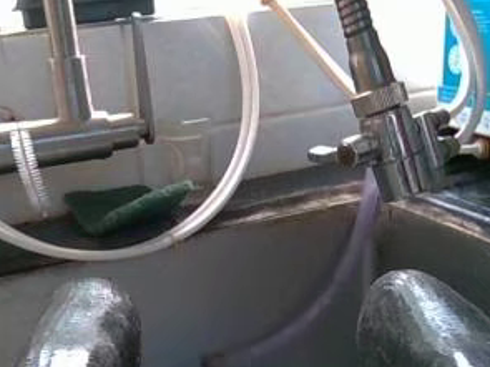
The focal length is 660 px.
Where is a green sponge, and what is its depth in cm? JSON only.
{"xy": [107, 211], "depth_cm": 43.6}
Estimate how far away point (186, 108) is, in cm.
46.5
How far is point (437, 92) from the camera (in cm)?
48.4
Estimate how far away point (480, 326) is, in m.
0.079
